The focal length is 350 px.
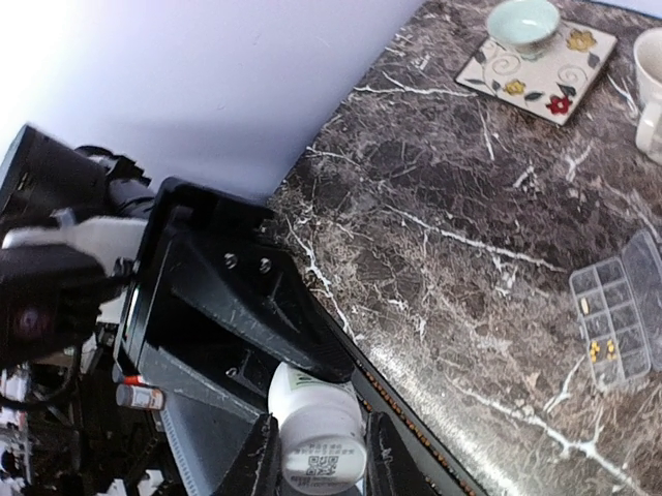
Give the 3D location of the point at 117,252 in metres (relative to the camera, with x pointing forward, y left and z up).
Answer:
(0.133, 0.086, -0.002)

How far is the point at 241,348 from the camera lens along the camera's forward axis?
16.4 cm

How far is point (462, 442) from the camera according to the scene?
13.34 inches

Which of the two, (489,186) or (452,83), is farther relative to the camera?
(452,83)

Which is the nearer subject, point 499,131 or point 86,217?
point 86,217

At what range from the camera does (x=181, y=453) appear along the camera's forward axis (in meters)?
0.632

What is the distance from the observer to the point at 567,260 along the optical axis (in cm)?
33.5

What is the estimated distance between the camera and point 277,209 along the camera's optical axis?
2.287ft

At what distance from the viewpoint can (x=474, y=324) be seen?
15.14 inches

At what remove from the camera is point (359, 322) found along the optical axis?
0.487 m

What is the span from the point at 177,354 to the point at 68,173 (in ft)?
0.390

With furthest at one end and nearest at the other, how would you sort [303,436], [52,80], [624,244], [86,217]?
[52,80]
[624,244]
[86,217]
[303,436]

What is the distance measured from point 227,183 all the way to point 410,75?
16.68 inches

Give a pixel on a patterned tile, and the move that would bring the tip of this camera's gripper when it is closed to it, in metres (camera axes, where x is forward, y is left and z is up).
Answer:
[497,72], offset (0.368, -0.273, 0.327)

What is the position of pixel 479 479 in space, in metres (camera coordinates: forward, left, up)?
(0.309, -0.175, -0.256)

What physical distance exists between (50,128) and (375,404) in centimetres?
68.6

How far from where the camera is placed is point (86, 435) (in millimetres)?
2320

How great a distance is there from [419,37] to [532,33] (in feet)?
0.854
